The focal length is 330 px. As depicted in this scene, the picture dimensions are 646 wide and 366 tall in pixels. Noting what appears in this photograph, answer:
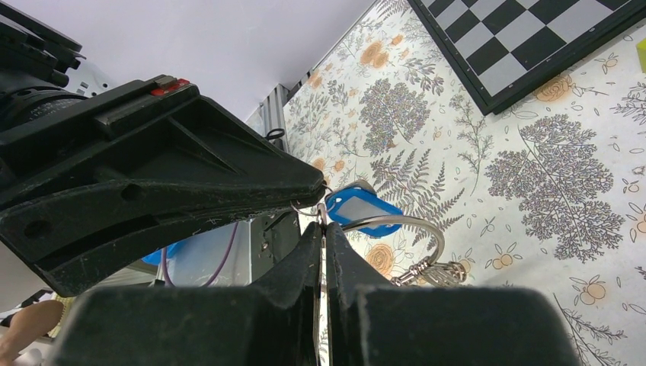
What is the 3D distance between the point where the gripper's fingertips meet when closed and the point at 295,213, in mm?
384

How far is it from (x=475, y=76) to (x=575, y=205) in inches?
6.49

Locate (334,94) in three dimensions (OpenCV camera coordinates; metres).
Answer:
(0.014, -0.166, 0.595)

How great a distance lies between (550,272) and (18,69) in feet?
1.255

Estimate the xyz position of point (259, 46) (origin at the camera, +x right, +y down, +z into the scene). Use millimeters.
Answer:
(-151, -318, 742)

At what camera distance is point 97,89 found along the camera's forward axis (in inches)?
17.06

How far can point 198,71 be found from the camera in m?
0.761

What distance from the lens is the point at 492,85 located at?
0.326m

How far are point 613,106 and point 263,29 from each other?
2.136ft

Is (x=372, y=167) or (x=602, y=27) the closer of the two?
(x=602, y=27)

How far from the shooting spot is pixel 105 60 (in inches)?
27.90

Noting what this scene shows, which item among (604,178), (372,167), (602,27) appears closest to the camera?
(604,178)

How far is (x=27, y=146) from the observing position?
126mm

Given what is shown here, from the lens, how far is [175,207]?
140 millimetres

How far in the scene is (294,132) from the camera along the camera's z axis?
0.647 metres

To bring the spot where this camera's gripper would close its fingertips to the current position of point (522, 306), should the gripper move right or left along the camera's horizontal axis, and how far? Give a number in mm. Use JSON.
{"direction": "right", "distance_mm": 20}

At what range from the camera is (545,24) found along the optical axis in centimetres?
30.9

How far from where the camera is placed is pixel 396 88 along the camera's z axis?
1.544ft

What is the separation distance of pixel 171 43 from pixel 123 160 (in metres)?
0.685

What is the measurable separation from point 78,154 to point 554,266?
30.3 centimetres

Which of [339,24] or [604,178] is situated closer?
[604,178]

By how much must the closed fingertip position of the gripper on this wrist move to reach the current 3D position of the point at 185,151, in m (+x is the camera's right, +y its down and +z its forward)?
(-0.068, -0.036, 0.011)

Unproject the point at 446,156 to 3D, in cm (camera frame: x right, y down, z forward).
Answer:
(13.0, -3.3, 35.8)

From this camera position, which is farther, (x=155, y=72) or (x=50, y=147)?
(x=155, y=72)

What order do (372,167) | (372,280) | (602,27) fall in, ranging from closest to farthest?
(372,280), (602,27), (372,167)

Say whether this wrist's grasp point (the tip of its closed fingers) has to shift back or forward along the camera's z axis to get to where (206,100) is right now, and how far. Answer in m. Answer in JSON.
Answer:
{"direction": "forward", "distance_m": 0.020}

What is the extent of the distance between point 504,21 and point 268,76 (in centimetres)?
56.9
